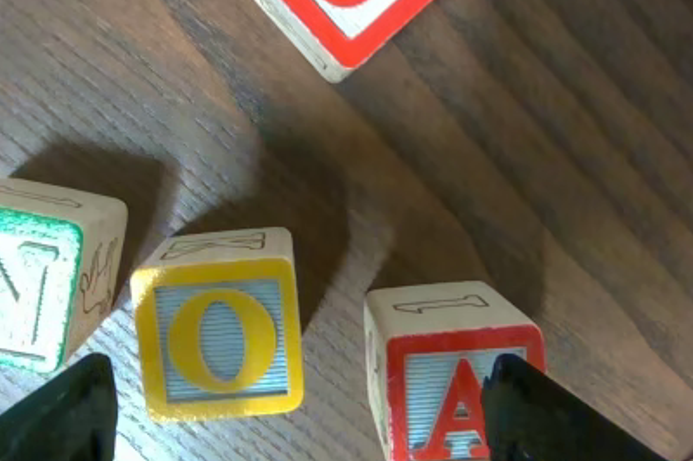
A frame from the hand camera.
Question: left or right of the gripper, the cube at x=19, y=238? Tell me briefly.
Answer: Measured against the claw, the cube at x=19, y=238 lies left.

